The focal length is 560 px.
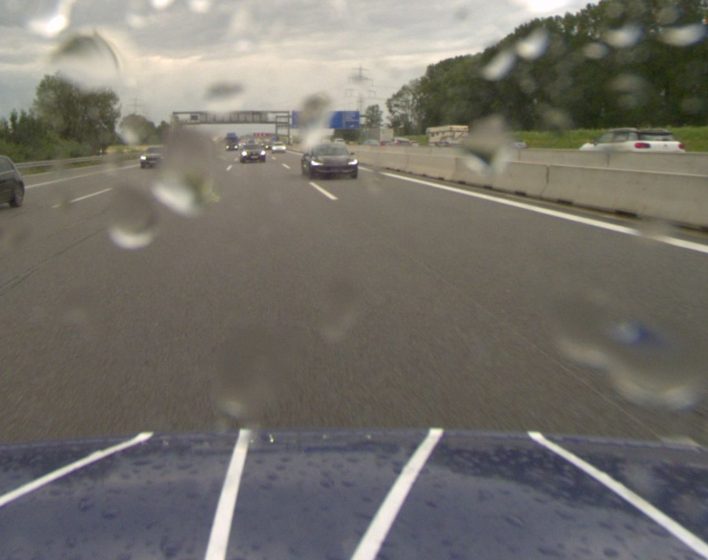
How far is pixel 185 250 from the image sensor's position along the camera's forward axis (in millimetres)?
8601

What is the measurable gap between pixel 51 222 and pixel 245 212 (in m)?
4.35

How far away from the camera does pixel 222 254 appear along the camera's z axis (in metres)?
8.30

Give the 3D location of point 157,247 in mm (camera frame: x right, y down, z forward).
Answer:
(-3181, -482, 8809)

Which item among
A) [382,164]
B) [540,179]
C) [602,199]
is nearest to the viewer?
[602,199]

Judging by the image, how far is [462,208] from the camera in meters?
13.6

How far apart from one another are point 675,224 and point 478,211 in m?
3.81

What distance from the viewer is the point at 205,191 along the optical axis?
18099mm

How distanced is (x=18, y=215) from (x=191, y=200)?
4673 mm

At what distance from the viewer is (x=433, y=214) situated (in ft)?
41.4

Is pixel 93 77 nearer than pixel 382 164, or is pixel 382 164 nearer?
pixel 382 164

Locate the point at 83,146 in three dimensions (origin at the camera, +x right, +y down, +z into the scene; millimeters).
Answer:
(-24917, -11804, 47320)

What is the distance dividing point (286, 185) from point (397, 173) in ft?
25.1

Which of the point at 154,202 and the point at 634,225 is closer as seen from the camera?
the point at 634,225

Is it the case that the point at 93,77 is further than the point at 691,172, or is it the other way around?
the point at 93,77

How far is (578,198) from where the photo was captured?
12952mm

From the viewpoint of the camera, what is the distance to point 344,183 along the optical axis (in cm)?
2078

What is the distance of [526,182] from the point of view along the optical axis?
1517 cm

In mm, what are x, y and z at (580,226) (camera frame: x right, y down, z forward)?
(3934, -1083, 11147)

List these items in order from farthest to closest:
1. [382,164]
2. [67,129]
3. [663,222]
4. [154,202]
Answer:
[67,129]
[382,164]
[154,202]
[663,222]

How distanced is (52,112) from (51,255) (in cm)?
4852

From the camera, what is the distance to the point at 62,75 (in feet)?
162

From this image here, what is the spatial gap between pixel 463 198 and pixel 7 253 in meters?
11.2
